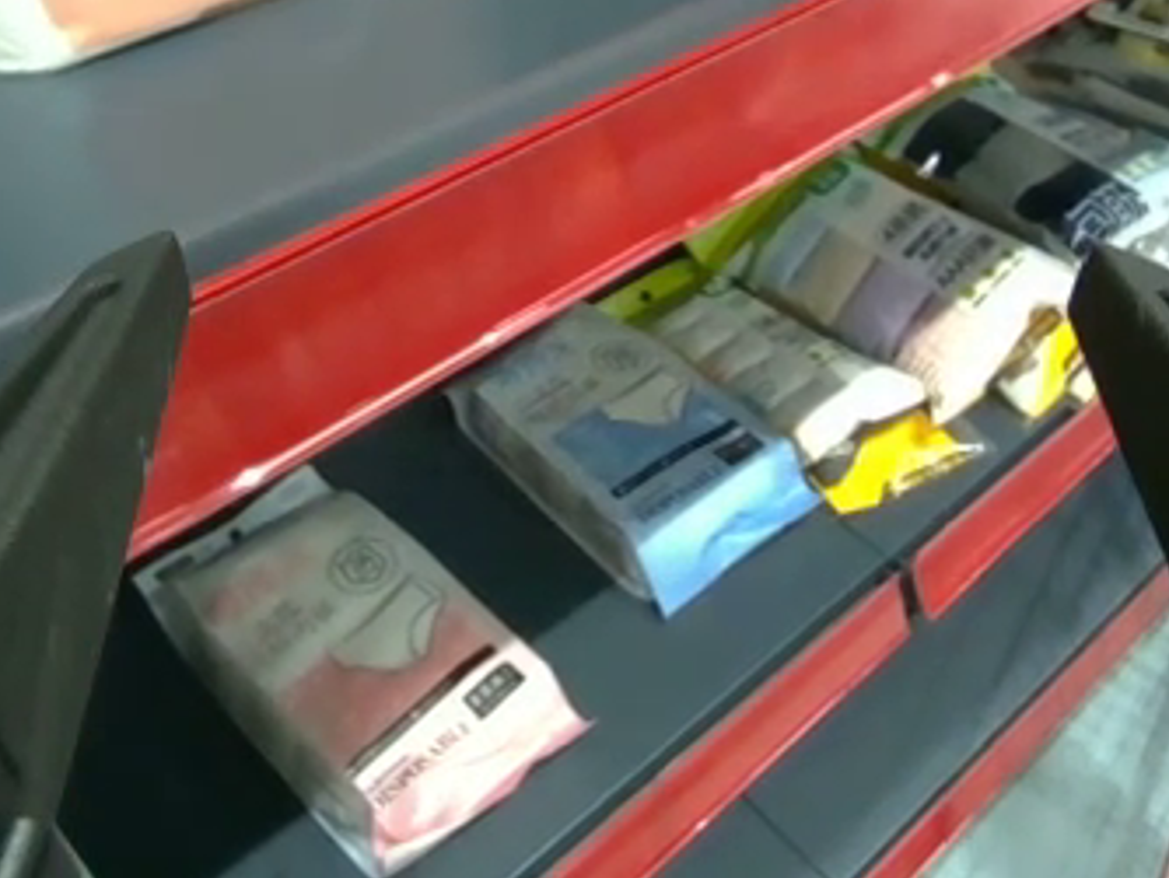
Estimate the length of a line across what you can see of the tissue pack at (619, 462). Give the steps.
Physical size ≈ 12.8 cm
Edge pixels: (559, 523), (705, 377)
Size in the image = √((705 - 559)² + (523 - 377)²) = 206 px
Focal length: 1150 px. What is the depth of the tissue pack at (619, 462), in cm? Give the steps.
Depth = focal length × physical size / size in the image = 1150 × 12.8 / 206 = 71.5 cm
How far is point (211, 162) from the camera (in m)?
0.237
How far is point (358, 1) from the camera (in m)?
0.287
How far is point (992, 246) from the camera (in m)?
0.742
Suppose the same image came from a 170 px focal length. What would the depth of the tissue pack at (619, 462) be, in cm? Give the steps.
Depth = focal length × physical size / size in the image = 170 × 12.8 / 206 = 10.6 cm
